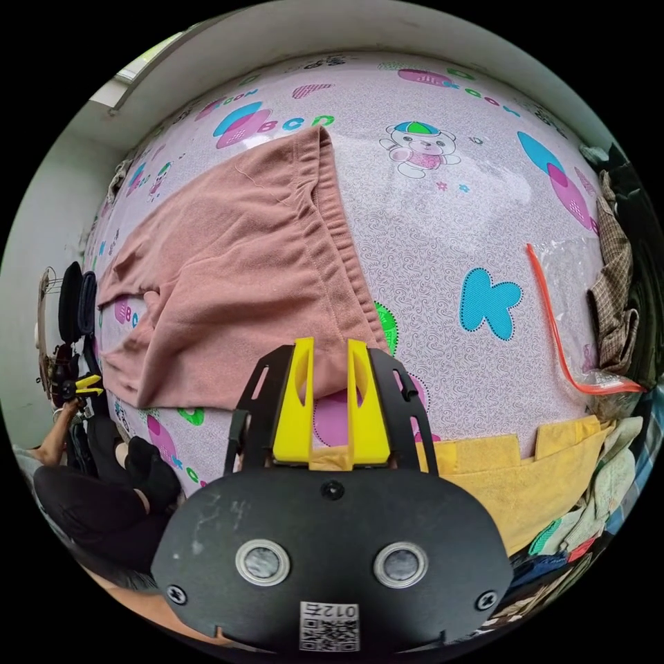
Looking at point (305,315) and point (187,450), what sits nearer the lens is point (305,315).
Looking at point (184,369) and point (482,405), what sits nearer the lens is point (482,405).
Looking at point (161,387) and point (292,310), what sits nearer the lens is point (292,310).
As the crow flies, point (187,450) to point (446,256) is 93 cm.
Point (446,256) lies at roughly 31 cm from the camera.
